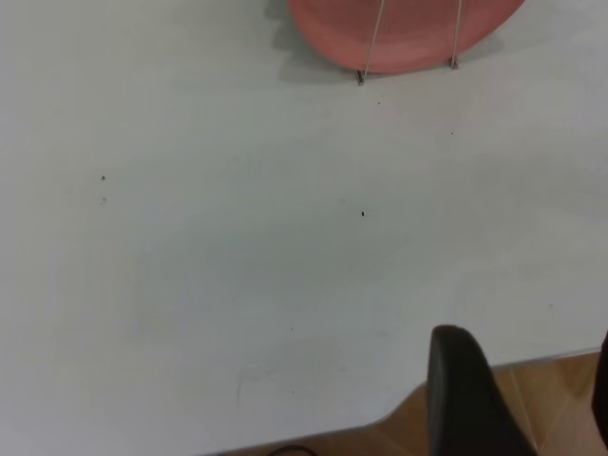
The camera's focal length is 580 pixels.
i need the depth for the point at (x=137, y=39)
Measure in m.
0.533 m
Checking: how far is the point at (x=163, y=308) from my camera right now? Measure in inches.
16.9 in
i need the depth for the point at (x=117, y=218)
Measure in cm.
46.0 cm
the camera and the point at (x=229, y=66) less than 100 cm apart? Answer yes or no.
Yes
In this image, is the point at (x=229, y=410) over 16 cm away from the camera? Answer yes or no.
Yes
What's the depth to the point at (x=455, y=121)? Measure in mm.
489 mm
